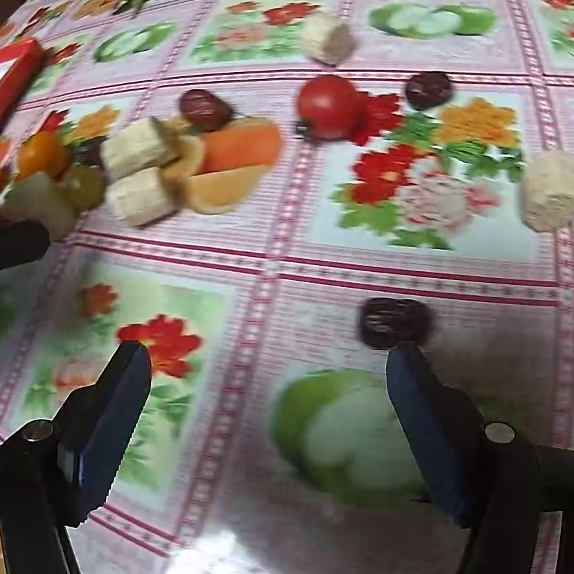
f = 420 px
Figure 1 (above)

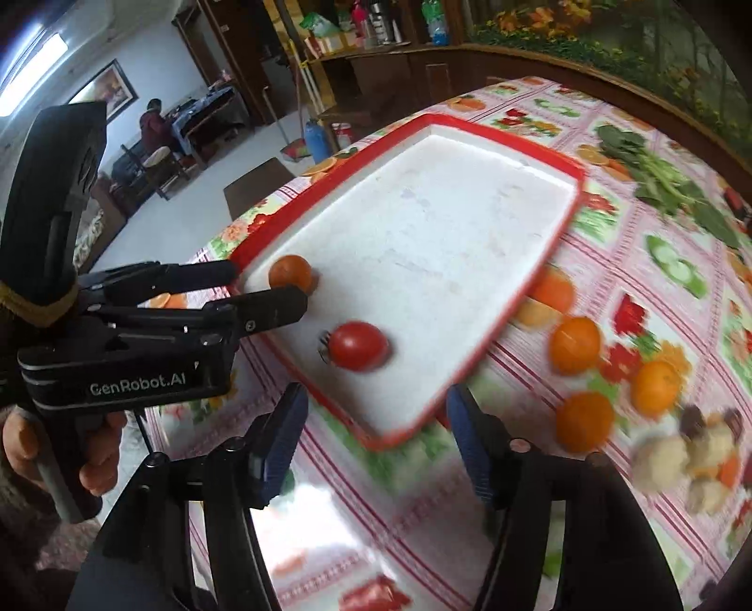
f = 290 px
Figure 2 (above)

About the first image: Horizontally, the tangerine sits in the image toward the left.
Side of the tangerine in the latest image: right.
